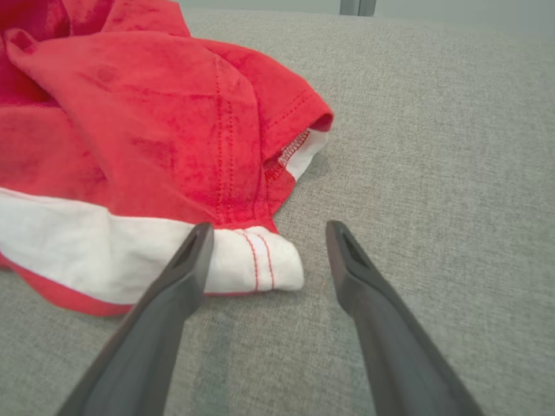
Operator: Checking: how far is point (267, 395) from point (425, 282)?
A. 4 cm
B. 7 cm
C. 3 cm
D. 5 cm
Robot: B. 7 cm
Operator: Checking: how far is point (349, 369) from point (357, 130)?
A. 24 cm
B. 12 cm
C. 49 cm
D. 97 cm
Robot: B. 12 cm
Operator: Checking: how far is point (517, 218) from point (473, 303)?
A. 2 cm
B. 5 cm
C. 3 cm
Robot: B. 5 cm
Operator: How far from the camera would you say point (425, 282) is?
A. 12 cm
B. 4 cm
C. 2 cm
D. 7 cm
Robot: A. 12 cm
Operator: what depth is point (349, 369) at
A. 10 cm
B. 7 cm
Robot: A. 10 cm
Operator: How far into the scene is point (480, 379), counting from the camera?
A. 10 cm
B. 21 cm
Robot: A. 10 cm
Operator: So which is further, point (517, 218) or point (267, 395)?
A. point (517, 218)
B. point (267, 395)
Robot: A. point (517, 218)
